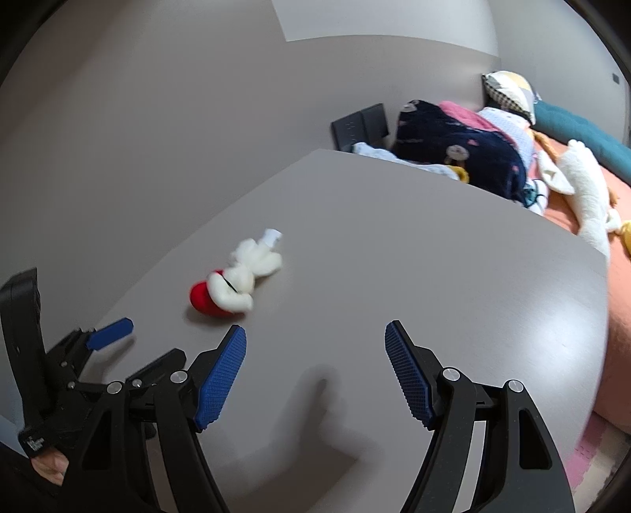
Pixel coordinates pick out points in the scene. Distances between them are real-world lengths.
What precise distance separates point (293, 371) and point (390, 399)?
71 millimetres

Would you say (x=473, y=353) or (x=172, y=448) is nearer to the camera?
(x=172, y=448)

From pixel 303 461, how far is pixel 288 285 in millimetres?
148

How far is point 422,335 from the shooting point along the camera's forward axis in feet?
0.507

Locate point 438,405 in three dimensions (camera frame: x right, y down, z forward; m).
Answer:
(0.040, 0.046, 0.062)

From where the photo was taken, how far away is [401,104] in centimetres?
51.1

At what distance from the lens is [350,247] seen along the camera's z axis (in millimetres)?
230

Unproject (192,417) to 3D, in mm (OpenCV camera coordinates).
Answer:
(-38, 47, 57)

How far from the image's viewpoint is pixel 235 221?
31.8 cm

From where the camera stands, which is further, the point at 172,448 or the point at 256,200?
the point at 256,200

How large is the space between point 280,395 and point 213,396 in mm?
91

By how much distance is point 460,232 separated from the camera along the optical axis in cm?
20.5

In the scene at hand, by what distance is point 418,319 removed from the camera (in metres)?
0.164

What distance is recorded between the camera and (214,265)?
26.6cm

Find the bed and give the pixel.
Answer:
(571, 205)

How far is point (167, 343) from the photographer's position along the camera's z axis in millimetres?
205

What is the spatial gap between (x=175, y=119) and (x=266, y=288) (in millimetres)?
254

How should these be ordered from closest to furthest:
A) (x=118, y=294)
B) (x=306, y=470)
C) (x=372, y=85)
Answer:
(x=306, y=470), (x=118, y=294), (x=372, y=85)
